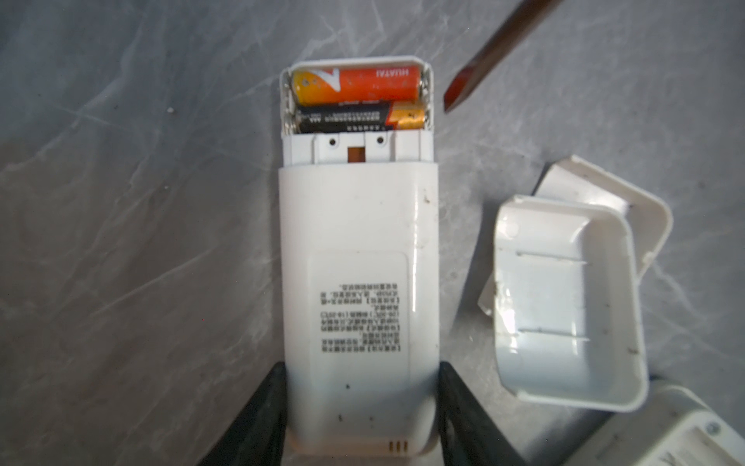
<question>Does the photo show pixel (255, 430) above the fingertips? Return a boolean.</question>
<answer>False.</answer>
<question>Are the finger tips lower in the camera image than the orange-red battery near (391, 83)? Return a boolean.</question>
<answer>True.</answer>
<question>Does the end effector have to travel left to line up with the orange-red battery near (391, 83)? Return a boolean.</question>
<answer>false</answer>
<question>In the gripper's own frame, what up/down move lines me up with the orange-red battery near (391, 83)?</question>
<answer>Shift 8.9 centimetres up.</answer>
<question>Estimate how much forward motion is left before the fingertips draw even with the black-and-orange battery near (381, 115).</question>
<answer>It's 3.2 centimetres.</answer>
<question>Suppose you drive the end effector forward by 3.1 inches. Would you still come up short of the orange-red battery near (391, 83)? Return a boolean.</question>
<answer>false</answer>
